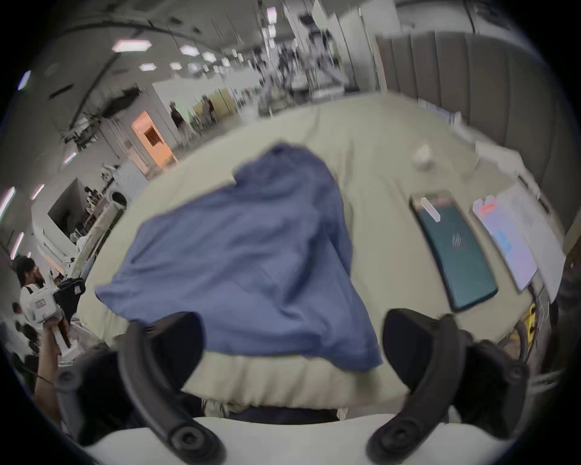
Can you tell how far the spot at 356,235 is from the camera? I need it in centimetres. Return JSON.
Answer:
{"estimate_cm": 19.4}
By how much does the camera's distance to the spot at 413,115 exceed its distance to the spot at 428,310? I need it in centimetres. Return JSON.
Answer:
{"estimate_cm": 22.0}
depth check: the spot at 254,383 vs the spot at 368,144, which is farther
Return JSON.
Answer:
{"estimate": "spot at 368,144"}
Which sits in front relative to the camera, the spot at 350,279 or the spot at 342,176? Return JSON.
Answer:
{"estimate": "spot at 350,279"}
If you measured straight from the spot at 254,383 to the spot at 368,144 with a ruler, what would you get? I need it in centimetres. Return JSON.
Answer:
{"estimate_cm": 42.9}
